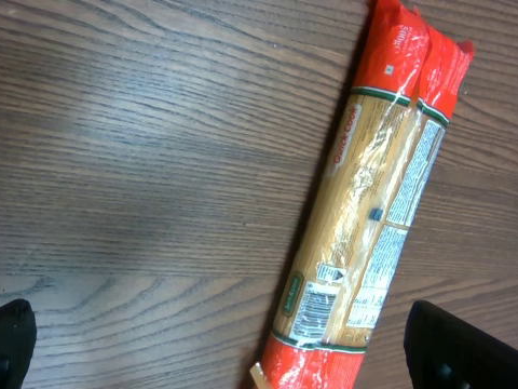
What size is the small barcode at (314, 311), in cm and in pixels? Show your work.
True size ≈ 4.2 cm
Endpoints: (304, 341), (323, 286)
Apparent size = √((323 - 304)² + (341 - 286)²) = 58 px
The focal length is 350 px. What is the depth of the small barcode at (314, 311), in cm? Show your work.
Depth = focal length × true size / apparent size = 350 × 4.2 / 58 = 25.3 cm
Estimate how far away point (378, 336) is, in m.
0.319
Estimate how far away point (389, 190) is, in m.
0.238
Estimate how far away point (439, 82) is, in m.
0.229
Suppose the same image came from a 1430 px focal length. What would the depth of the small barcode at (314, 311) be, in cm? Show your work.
Depth = focal length × true size / apparent size = 1430 × 4.2 / 58 = 103.6 cm
